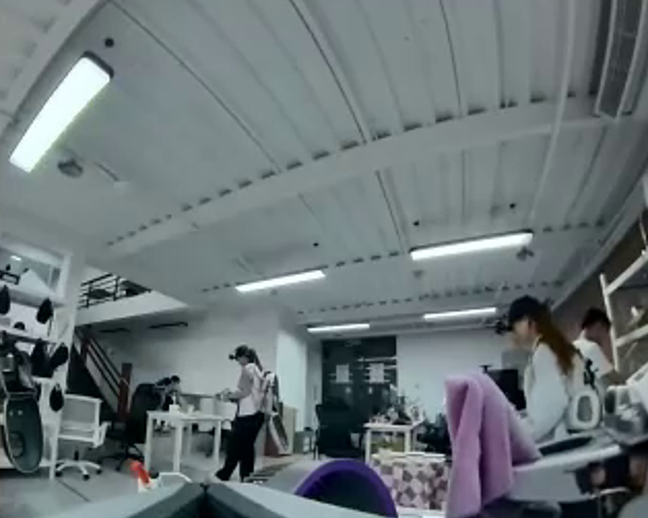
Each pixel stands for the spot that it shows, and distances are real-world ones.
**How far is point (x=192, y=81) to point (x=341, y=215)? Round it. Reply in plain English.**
~2.0 m

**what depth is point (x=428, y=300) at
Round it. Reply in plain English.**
Roughly 5.7 m.

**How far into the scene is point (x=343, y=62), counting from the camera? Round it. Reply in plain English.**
Roughly 1.9 m from the viewpoint.

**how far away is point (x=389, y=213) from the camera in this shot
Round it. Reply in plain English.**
Its depth is about 3.5 m.

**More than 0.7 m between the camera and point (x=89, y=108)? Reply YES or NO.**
YES

